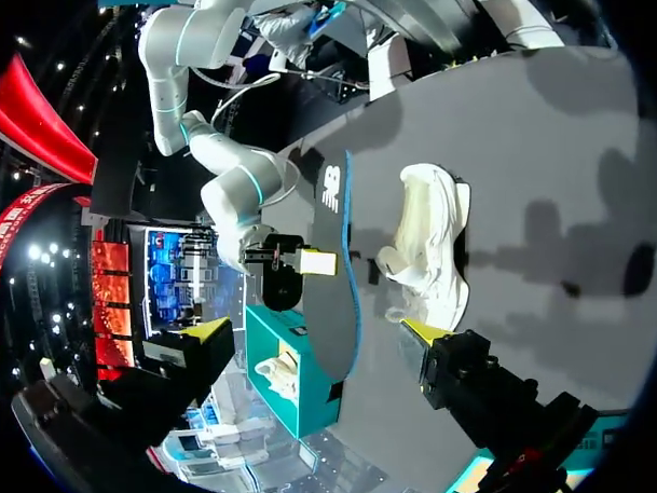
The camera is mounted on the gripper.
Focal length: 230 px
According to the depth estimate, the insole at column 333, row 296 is 23.1 cm from the camera.
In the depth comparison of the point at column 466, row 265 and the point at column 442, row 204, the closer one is the point at column 442, row 204.
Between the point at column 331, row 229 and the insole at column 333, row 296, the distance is 7.0 cm.
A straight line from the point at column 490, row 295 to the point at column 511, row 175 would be 19.1 cm long.
